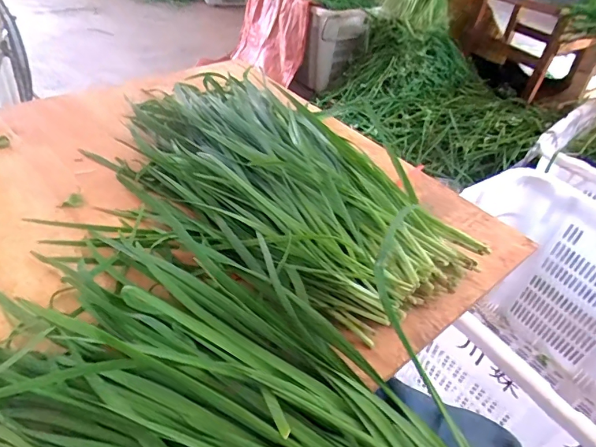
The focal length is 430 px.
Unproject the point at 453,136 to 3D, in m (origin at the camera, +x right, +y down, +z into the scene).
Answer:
(0.549, -0.308, 1.520)

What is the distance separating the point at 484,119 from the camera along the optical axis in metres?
1.525

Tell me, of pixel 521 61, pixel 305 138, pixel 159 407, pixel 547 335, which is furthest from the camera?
pixel 521 61

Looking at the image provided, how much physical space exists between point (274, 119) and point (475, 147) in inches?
45.33

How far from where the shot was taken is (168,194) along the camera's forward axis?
48.2cm

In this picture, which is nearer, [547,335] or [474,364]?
[474,364]

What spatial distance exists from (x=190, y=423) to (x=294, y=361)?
0.276 feet

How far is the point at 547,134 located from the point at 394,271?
2.980 ft

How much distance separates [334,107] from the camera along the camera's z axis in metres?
1.757

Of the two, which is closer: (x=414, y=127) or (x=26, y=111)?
(x=26, y=111)

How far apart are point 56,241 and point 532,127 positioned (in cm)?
152.2

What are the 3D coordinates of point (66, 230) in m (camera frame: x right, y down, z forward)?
(-0.231, 0.007, 0.427)

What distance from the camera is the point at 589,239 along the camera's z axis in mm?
861

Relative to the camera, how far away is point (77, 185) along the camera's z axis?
479 millimetres

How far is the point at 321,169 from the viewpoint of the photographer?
0.418 metres

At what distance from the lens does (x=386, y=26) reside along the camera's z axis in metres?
1.679

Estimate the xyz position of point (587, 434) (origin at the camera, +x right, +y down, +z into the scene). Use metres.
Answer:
(0.330, 0.241, 0.490)

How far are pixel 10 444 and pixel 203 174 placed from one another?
290 mm

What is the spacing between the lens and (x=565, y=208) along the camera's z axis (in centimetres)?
89.7

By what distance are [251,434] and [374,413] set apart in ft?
0.270

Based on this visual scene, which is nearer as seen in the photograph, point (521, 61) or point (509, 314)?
point (509, 314)

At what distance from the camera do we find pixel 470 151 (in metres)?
1.462

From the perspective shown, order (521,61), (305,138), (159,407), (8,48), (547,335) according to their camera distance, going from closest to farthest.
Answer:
(159,407) → (305,138) → (547,335) → (8,48) → (521,61)
